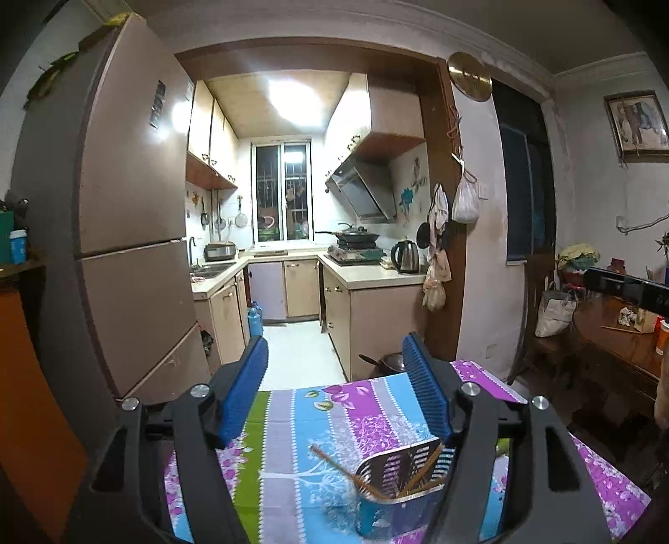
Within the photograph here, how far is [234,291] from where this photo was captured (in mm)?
1954

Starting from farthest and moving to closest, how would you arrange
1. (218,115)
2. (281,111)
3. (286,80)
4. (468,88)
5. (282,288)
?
(282,288)
(281,111)
(218,115)
(286,80)
(468,88)

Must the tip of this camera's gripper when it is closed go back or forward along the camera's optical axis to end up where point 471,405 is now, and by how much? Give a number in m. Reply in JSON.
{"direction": "back", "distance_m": 0.062}

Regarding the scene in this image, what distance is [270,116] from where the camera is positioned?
226.3cm

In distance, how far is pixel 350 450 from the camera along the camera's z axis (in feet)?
1.283

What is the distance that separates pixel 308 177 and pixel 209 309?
7.897 ft

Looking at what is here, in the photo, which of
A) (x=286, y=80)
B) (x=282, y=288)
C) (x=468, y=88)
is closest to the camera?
(x=468, y=88)

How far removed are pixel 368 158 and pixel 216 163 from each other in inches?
50.67

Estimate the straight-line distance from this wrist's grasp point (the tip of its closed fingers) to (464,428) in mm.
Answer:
80

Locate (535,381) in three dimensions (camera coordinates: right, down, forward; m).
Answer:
(1.472, 0.770, 1.345)

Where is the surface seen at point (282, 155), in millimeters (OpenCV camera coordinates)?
(-694, -1591, 3049)

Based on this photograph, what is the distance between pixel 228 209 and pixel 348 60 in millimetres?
2385

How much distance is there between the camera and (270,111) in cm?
216.4

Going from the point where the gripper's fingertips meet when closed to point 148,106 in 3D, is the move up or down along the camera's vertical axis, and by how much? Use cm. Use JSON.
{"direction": "up", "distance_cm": 54.4}

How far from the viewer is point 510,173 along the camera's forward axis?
1.281 m

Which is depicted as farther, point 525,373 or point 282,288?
point 282,288

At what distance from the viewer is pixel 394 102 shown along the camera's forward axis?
1.282 metres

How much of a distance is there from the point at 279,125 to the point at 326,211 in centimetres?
124.4

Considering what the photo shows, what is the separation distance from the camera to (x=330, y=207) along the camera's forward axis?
3.175m

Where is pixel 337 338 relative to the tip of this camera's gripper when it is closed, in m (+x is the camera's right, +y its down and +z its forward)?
(0.014, 0.455, 1.898)

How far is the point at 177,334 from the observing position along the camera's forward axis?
754mm

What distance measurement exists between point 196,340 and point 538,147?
2.540m

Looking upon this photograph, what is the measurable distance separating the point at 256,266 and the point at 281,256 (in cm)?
30.3

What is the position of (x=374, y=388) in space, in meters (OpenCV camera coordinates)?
(0.095, 0.272, 0.586)

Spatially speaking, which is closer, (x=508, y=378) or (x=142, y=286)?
(x=142, y=286)

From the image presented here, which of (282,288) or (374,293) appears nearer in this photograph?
(374,293)

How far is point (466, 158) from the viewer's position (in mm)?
1133
